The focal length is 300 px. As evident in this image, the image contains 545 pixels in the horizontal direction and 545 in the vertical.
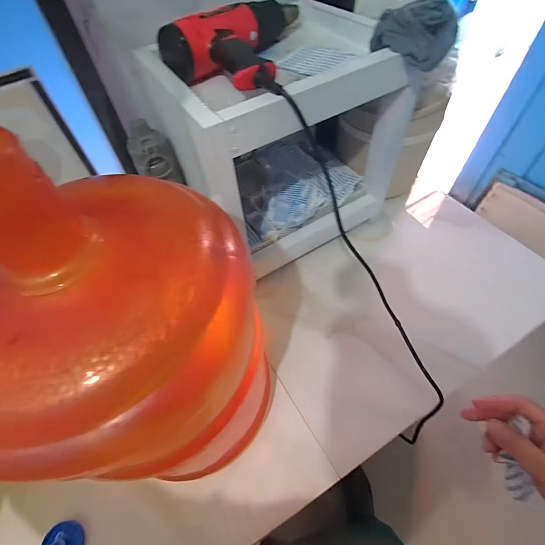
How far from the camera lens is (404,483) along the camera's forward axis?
3.936ft

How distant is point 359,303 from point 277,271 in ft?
0.58

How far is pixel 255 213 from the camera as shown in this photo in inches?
24.74

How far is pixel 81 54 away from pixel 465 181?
2.02 m

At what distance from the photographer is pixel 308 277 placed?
25.22 inches

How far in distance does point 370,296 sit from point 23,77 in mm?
666

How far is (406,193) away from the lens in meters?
0.76

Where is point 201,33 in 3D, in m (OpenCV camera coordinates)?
(-0.101, -0.339, 0.421)

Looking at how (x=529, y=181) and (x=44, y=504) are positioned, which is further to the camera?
(x=529, y=181)

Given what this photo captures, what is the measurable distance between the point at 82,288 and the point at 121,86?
0.50m

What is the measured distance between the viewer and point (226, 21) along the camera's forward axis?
443 mm

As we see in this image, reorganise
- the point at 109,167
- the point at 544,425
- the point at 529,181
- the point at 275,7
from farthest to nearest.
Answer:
the point at 529,181
the point at 109,167
the point at 275,7
the point at 544,425

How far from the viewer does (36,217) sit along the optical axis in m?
0.17

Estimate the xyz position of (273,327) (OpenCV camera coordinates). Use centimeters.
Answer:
(0.0, 10.3, 56.9)

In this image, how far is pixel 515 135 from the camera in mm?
1490

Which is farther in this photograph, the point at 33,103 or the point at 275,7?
the point at 275,7

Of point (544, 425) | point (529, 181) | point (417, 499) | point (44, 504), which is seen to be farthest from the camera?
point (529, 181)

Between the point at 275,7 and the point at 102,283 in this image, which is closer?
the point at 102,283

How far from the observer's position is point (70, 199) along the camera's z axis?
205 mm

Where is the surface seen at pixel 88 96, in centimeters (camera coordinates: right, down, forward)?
(-29.8, -28.3, 47.1)

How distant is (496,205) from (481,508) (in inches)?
54.88

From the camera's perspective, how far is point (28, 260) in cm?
17.8

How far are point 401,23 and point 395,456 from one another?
1.39m
